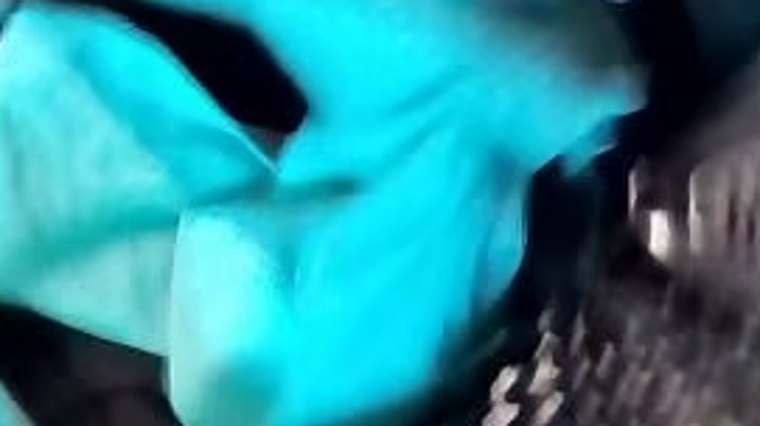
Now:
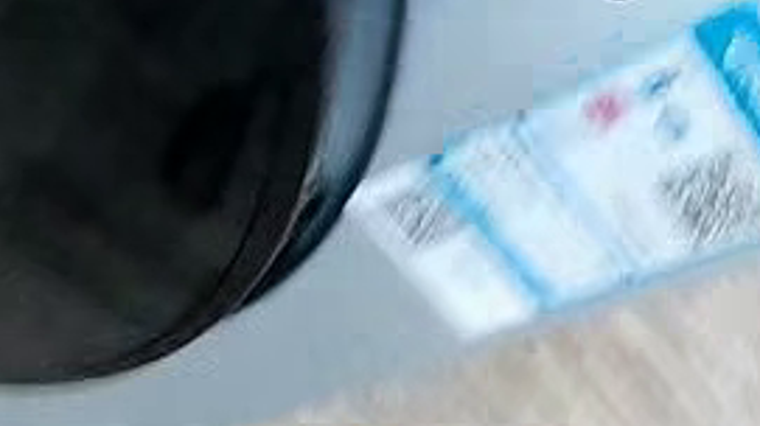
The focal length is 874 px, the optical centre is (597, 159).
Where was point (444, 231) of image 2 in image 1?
out of view
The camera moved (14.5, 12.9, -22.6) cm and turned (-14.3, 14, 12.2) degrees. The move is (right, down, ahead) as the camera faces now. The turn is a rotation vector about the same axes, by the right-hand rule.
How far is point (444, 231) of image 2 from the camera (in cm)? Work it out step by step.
In image 1: out of view, so can't triangulate
Depth by eye ≈ 29.6 cm
